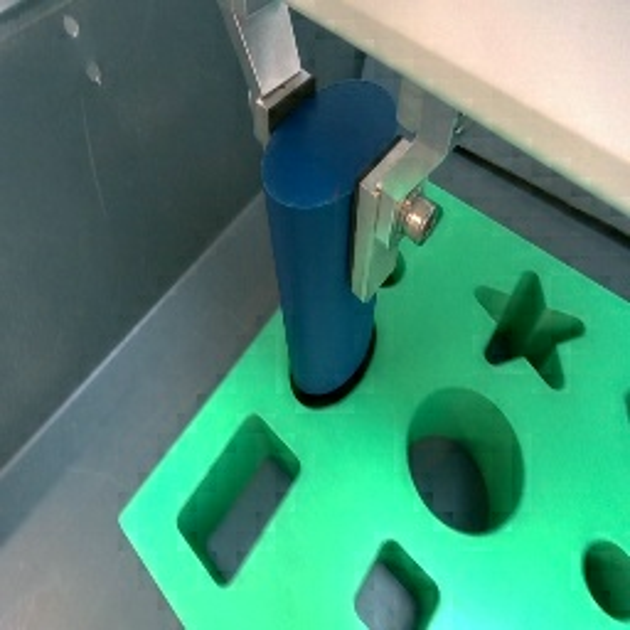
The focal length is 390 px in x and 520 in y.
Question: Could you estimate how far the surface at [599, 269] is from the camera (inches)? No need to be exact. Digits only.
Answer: 11

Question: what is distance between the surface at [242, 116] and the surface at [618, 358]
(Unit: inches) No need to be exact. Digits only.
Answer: 11

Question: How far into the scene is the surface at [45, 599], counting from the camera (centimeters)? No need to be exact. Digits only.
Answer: 21

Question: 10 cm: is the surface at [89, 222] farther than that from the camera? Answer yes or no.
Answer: Yes.

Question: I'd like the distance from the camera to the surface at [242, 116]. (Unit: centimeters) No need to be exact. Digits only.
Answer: 30

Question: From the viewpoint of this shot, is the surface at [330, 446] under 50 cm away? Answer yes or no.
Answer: Yes.

